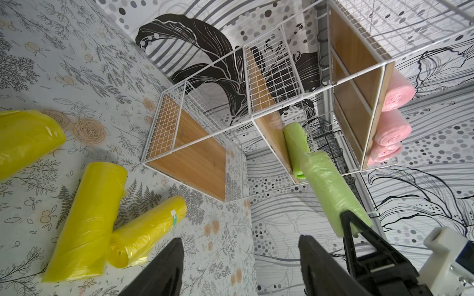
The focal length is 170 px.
Which way, and how far, should the hand shift sideways to be centered on the yellow roll at <79, 255>?
A) right: 179 millimeters
B) left: 179 millimeters
-> B
What's the sideways correction so the jaws line up with the pink roll at <394, 127>?
A) left: 257 millimeters
B) right: 257 millimeters
-> B
how far from the light green roll at <295, 136> are the gripper tips right now
A) 721 millimeters
B) 362 millimeters
C) 511 millimeters
-> B
